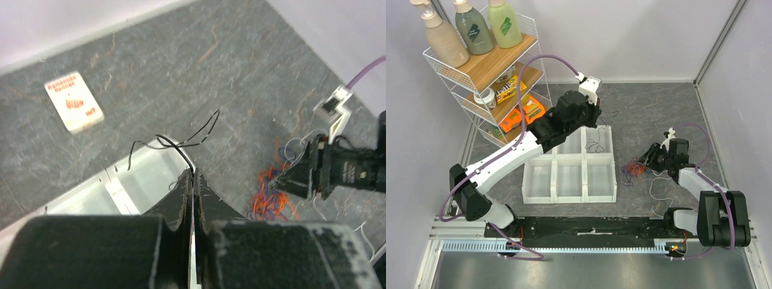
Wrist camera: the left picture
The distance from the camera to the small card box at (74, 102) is 0.441 m.
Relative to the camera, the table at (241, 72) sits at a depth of 0.554 m.
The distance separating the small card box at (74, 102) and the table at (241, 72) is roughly 0.366 m.
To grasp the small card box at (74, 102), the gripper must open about 0.068 m.
